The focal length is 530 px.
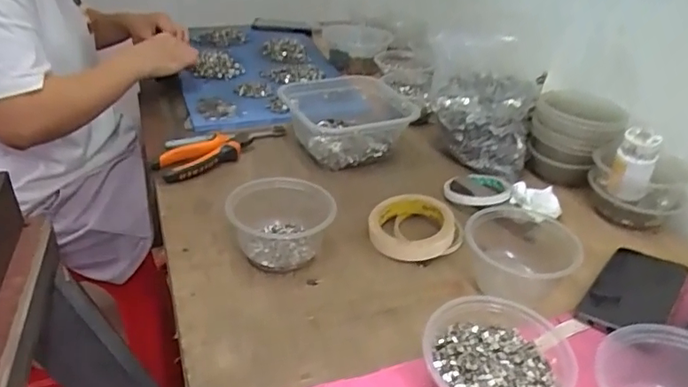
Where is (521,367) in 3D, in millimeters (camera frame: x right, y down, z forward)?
(139, 136, 415)

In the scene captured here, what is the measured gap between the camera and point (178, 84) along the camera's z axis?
36.13 inches

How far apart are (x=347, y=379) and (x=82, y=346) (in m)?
0.523

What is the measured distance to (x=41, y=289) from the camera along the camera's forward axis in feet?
1.991

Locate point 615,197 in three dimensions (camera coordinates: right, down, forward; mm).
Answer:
(340, 5, 663)

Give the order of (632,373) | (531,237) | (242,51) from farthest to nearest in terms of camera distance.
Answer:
(242,51) > (531,237) > (632,373)

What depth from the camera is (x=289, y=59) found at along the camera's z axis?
110.0cm

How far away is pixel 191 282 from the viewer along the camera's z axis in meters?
0.542

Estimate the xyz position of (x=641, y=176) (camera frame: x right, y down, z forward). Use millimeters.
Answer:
(355, -21, 632)

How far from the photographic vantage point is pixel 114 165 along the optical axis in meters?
0.928

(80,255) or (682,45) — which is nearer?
(682,45)

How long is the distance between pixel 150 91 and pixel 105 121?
92 mm

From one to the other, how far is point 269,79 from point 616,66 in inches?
23.14

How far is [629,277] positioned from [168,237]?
1.890 ft

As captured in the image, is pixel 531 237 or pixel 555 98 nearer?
pixel 531 237

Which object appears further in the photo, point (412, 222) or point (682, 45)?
point (682, 45)

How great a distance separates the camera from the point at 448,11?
82.3 centimetres

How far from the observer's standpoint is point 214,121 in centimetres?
81.4

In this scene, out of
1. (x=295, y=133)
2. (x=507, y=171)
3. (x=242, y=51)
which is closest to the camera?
(x=507, y=171)

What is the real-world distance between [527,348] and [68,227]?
75.2cm

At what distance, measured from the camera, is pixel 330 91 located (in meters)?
0.850

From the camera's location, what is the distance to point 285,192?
60.2 centimetres

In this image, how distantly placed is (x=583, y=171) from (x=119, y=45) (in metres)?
0.866
